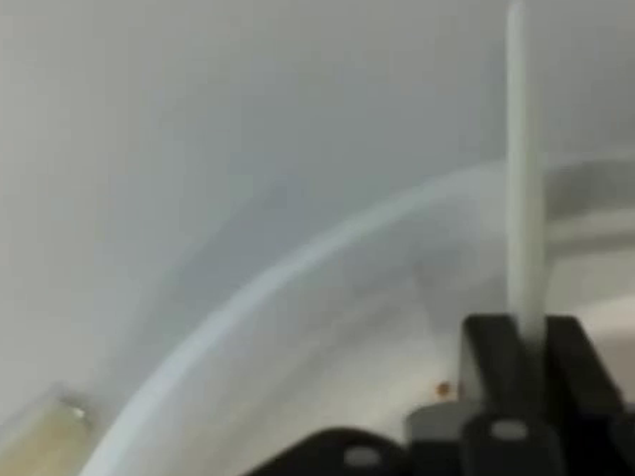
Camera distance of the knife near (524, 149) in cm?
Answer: 17.2 cm
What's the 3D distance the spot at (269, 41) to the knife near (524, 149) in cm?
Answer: 5.4 cm
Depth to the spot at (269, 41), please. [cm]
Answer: 19.6 cm
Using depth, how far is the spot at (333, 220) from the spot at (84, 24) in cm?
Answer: 5.9 cm
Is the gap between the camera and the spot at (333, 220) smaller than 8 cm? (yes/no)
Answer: No
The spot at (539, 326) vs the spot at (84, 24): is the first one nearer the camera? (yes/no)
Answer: Yes
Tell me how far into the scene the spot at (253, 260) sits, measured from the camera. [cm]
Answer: 18.4 cm
